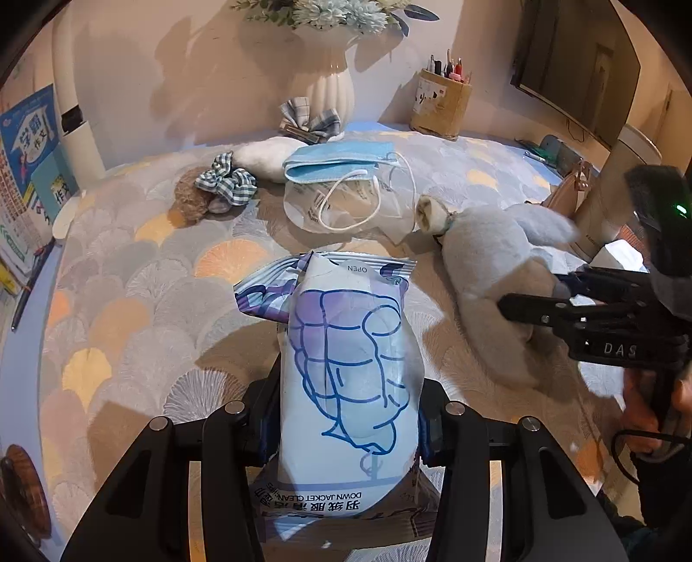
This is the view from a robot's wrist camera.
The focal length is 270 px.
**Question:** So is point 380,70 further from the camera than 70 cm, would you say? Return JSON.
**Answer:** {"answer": false}

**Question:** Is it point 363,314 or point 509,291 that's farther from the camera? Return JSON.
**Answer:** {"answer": "point 509,291"}

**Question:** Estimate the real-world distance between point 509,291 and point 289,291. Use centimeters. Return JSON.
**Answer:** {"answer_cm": 13.2}

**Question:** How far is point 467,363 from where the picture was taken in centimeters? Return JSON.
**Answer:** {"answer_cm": 15.2}

